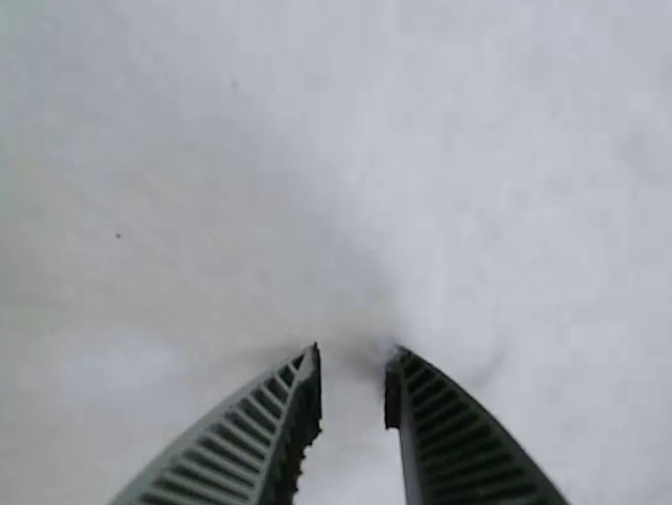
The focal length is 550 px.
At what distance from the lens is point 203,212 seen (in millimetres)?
116

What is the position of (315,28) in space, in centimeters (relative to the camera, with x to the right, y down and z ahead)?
(-0.4, -4.2, 10.6)

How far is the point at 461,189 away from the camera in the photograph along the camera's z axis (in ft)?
0.37

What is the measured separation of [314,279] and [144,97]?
4.9 cm

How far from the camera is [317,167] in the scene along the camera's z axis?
4.42 inches

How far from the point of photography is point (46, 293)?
0.400ft

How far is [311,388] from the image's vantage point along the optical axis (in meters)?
0.11

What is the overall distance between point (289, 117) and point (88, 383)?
76mm

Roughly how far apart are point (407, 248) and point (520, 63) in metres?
0.04

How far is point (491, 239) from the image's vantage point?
114 millimetres

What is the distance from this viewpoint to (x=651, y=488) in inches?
4.99

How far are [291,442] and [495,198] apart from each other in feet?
0.20

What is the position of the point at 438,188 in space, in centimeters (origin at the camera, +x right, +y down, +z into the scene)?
(2.1, -1.3, 11.2)

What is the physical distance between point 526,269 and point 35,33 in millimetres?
108

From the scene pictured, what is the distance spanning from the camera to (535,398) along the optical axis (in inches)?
4.83

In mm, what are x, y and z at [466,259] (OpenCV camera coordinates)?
(28, 2, 115)

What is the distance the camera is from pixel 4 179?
0.381 feet

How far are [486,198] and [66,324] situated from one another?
0.312 feet
